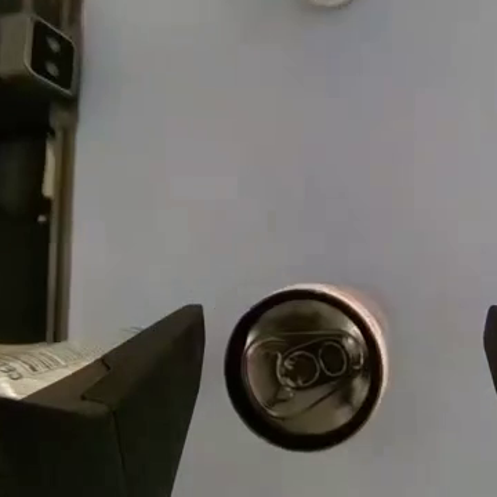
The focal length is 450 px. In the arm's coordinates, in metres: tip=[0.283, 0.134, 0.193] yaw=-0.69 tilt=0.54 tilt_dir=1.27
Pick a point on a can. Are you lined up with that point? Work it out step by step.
Can: at (305, 359)
Where the gripper would land: (371, 322)
Gap right in the picture ~ -0.022 m
Gap up in the picture ~ -0.013 m
Picture right, in the arm's axes = (cos(yaw), sin(yaw)) = (cos(-0.69), sin(-0.69)) = (0.771, -0.637)
Picture up, in the arm's axes = (-sin(yaw), cos(yaw)) = (0.637, 0.771)
Move = gap right * picture right + gap up * picture up = -0.022 * (0.771, -0.637) + (-0.013) * (0.637, 0.771) = (-0.025, 0.004) m
Target = tip + move = (0.283, 0.134) + (-0.025, 0.004) = (0.258, 0.138) m
Distance to move = sqrt((-0.025)**2 + 0.004**2) = 0.025 m
Lined up (within 0.02 m)? 0.025 >= 0.02, so no
